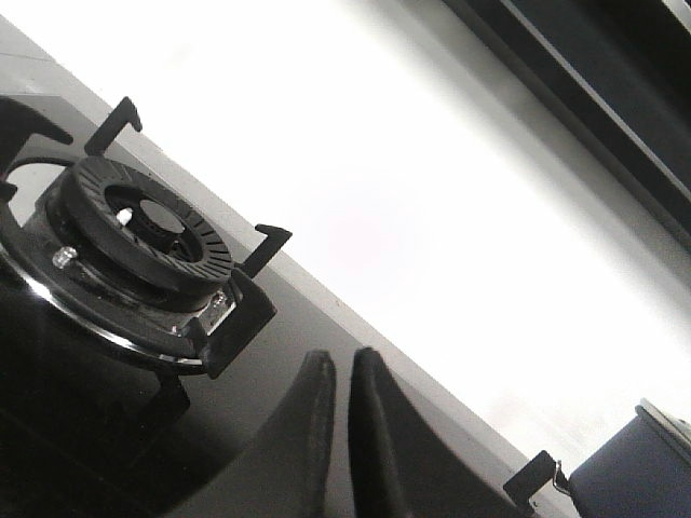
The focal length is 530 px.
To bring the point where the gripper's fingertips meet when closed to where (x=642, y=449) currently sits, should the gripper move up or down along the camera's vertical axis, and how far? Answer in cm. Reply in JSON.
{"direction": "down", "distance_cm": 11.4}

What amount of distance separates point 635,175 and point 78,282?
499 millimetres

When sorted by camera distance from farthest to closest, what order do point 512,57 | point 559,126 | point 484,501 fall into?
point 559,126 > point 512,57 > point 484,501

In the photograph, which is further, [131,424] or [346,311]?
[346,311]

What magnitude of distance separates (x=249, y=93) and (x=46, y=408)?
41.8 centimetres

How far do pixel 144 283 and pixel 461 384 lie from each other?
46.3 centimetres

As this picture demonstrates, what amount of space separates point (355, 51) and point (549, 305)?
0.362 meters

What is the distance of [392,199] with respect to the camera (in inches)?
23.16

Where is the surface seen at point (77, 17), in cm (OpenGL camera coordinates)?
(-27.0, 22.0, -53.8)

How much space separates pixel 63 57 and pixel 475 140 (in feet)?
1.430

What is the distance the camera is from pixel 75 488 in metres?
0.184

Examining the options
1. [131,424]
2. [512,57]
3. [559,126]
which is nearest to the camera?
[131,424]

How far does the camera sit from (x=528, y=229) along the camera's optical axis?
23.70 inches

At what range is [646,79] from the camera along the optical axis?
496mm

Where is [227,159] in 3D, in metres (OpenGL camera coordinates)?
(-0.129, 0.084, -0.575)

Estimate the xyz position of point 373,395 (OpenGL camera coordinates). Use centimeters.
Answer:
(0.5, -2.7, -9.1)

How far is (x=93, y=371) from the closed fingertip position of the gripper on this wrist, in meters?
0.164

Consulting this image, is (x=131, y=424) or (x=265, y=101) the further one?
(x=265, y=101)

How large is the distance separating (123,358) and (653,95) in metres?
0.500

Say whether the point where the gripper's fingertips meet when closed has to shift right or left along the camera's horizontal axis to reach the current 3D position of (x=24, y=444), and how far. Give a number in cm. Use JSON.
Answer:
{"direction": "left", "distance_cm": 11.0}

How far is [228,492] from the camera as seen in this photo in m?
0.064

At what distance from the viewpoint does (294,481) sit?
0.220 ft

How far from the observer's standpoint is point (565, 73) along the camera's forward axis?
50.2cm

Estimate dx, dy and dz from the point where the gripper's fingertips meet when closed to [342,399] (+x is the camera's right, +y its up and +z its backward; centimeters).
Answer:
(0.0, 0.0, 0.6)

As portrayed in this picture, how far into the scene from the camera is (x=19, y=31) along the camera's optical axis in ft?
1.786

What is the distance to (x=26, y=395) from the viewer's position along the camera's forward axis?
0.655 ft

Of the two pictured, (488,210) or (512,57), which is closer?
(512,57)
